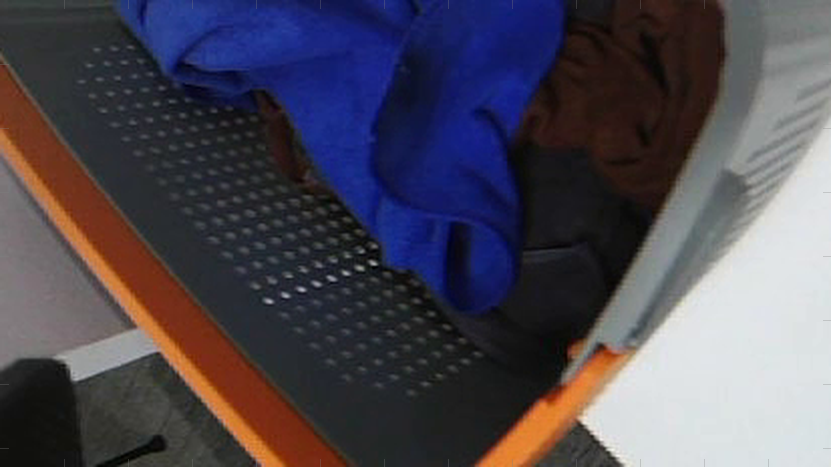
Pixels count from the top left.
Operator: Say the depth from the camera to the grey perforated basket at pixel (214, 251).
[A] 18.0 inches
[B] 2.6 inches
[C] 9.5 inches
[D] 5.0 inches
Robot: A
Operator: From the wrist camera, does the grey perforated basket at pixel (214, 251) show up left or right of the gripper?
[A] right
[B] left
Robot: B
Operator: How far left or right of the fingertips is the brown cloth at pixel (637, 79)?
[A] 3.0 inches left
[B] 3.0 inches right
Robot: B
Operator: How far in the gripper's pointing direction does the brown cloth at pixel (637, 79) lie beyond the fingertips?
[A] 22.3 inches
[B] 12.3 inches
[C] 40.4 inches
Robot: B
